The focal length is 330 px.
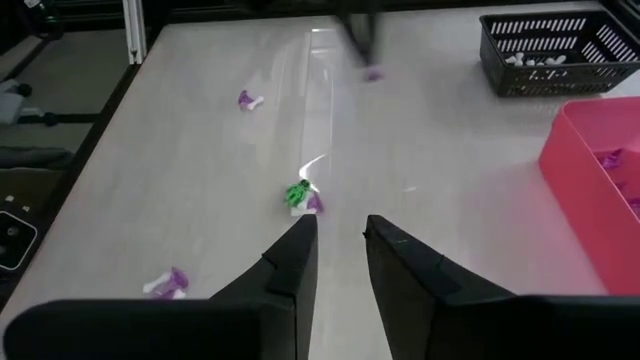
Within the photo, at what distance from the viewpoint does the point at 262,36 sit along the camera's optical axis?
520 millimetres

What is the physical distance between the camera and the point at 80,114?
1.628 meters

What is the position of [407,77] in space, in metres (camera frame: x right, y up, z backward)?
(0.119, 0.133, -0.432)

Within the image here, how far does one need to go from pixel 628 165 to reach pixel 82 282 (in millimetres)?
535

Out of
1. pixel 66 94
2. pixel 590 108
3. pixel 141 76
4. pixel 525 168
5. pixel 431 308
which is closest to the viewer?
pixel 431 308

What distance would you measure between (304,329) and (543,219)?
1.014ft

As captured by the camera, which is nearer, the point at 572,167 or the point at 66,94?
the point at 572,167

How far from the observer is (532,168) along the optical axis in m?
0.330

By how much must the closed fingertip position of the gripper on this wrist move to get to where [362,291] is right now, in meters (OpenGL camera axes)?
(0.026, -0.076, -0.159)

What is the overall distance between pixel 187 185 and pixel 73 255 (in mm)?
121

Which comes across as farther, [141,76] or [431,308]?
[141,76]

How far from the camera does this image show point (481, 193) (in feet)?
1.041

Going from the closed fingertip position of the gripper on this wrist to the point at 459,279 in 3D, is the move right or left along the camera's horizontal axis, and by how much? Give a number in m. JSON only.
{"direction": "right", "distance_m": 0.018}

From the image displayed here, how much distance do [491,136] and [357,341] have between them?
262mm

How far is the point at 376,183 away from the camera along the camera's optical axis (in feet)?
1.089

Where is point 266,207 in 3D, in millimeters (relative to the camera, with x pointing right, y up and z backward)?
(-52, -30, -324)

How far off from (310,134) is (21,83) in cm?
228.9

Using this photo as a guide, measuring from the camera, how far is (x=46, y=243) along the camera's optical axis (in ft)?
1.035

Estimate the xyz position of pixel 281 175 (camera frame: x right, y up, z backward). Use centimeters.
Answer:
(-3.9, 0.2, -34.6)

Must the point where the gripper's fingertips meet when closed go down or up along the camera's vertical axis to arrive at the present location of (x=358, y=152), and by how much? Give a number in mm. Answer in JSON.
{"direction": "up", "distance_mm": 46}

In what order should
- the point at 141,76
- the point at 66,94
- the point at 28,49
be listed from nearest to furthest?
the point at 141,76 → the point at 66,94 → the point at 28,49

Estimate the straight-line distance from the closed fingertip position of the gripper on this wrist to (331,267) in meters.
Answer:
0.183

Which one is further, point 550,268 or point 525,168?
point 525,168

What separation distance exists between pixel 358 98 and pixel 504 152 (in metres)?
0.179

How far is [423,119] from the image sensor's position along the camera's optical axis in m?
0.383

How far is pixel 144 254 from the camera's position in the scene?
30.1 centimetres

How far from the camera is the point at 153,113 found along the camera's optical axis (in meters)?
0.422
